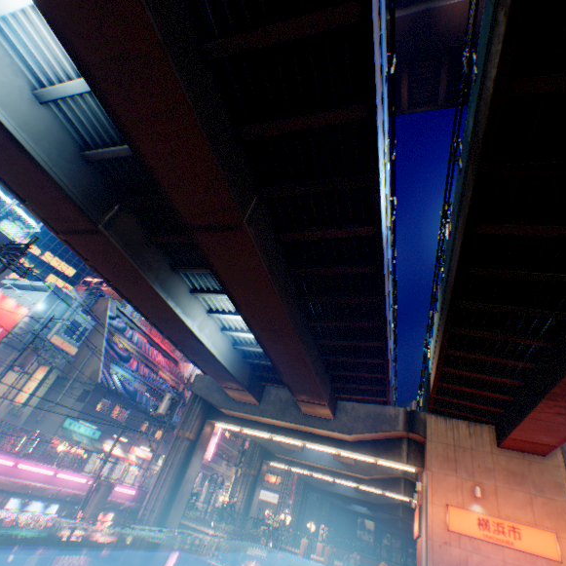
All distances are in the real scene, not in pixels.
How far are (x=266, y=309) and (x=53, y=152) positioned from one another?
8073 millimetres

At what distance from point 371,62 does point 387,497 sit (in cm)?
5525

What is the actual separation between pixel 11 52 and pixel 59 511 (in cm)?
2055

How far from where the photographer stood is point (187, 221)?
9.02m

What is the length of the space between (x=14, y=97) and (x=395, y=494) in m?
37.8

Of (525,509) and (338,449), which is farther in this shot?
(338,449)

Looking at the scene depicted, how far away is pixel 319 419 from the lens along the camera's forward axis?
20.6m

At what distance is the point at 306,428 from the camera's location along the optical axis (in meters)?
21.1

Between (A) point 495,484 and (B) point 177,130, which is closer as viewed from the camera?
(B) point 177,130

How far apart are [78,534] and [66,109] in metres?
10.2

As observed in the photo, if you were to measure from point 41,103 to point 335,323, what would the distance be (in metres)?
12.4

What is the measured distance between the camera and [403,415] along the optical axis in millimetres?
19457

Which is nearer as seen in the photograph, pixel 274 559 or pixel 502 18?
pixel 502 18

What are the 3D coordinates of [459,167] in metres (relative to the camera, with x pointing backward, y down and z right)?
(-9.21, -3.48, 5.30)

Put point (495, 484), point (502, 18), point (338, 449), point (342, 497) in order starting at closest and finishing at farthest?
1. point (502, 18)
2. point (495, 484)
3. point (338, 449)
4. point (342, 497)

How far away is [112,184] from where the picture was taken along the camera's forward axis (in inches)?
427

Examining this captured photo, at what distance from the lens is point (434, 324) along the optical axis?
15.5 metres

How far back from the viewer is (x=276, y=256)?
10.6 meters

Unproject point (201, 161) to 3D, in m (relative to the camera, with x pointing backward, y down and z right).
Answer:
(-7.23, -2.82, -1.89)

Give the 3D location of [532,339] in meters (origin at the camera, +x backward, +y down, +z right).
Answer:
(-11.00, 2.02, 8.96)

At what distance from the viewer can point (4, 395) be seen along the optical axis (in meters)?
25.1

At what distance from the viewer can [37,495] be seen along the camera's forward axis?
51.7 feet

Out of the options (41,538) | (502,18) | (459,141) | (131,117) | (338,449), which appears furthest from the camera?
(338,449)
